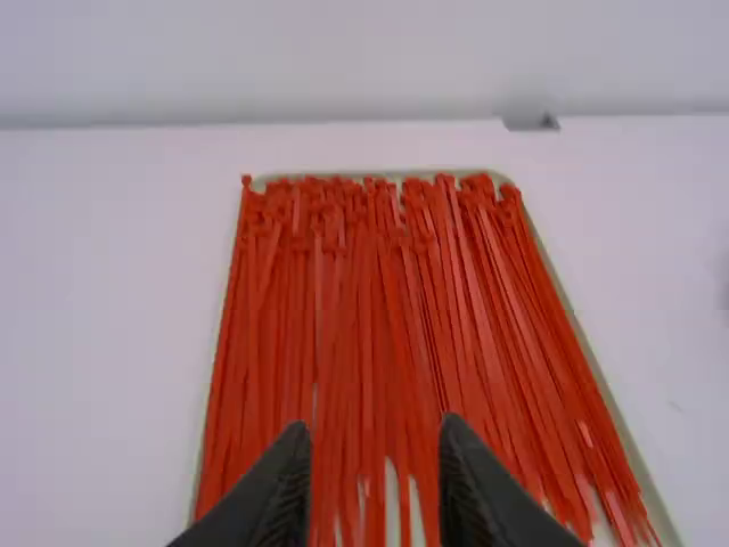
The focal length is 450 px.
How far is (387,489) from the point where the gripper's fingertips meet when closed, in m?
0.183

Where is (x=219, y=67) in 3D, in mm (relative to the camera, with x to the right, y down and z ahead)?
(-170, -231, 485)

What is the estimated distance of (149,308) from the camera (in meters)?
0.333

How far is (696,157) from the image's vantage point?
1.633ft

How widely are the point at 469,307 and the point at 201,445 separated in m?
0.208

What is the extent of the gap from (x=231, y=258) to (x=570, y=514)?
29.2 centimetres

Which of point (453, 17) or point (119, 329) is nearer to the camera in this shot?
point (119, 329)

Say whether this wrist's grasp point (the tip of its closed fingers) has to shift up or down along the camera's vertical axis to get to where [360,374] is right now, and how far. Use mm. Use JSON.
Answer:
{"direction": "down", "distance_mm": 31}

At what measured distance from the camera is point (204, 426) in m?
0.274

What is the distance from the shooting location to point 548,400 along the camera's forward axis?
28.9 cm

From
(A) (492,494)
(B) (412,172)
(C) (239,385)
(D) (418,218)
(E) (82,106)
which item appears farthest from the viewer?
(E) (82,106)

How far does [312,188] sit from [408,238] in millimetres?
110

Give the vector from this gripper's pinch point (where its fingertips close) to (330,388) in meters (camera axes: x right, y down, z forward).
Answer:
(-0.029, 0.038, 0.198)

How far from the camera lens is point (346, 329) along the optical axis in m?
0.319

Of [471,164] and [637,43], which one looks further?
[637,43]

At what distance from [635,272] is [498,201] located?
0.133 metres

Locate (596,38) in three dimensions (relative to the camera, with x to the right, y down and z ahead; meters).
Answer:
(0.255, -0.276, 0.506)

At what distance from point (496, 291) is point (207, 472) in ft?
0.778

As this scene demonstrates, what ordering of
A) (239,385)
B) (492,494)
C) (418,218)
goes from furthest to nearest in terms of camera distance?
(418,218), (239,385), (492,494)

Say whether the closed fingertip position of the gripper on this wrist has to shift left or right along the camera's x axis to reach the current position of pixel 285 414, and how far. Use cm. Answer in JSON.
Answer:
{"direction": "left", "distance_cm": 5.6}

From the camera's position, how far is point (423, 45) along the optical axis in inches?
19.34

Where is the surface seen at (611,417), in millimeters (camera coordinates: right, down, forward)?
(153, 90, 285)

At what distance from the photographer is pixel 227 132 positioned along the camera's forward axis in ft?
1.632

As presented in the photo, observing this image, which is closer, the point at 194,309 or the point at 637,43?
the point at 194,309

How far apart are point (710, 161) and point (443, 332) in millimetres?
409

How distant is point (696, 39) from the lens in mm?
520

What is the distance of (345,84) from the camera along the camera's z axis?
20.25 inches
